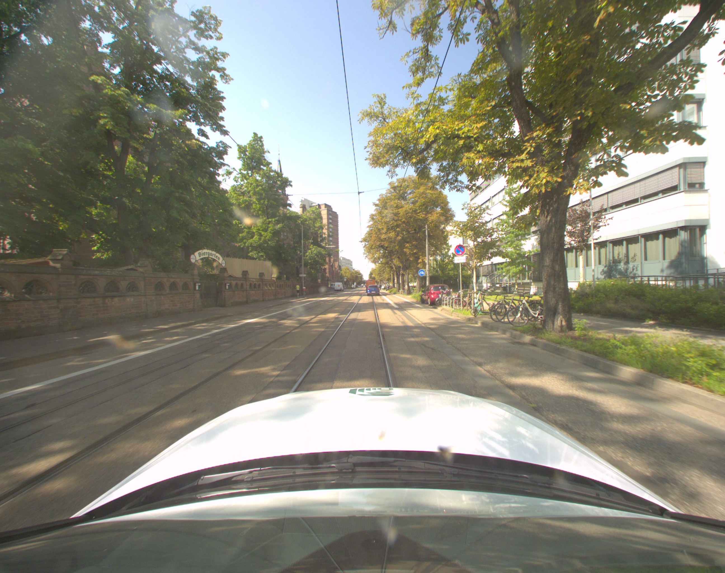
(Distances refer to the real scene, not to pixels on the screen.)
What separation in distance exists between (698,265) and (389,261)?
39.4m

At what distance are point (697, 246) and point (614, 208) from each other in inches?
186

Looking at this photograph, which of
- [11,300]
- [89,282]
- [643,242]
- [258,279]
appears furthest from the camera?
[258,279]

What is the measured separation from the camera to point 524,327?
26.7 feet

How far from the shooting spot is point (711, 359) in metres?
3.98

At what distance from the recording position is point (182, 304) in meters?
15.4

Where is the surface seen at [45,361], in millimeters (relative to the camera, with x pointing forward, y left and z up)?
(6405, 7597, -1796)

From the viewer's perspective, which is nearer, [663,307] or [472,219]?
[663,307]

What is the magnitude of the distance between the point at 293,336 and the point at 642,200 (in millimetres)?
20324

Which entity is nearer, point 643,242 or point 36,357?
point 36,357

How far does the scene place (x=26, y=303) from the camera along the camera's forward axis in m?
8.47

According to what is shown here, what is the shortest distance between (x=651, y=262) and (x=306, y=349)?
63.9 ft

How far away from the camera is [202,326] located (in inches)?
454

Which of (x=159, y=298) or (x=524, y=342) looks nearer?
(x=524, y=342)

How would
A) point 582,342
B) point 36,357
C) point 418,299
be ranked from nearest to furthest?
1. point 582,342
2. point 36,357
3. point 418,299

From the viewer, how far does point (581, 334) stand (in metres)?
6.77

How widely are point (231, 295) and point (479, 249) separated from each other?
17948 mm

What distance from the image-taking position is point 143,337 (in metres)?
9.44

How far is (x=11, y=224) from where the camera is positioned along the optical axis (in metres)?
11.6

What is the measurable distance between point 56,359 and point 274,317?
765cm

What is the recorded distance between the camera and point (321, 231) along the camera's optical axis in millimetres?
48010

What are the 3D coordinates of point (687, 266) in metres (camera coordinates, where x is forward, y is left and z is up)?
(13.46, -15.85, 0.92)

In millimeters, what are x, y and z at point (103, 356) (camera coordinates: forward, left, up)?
(6536, 6368, -1700)
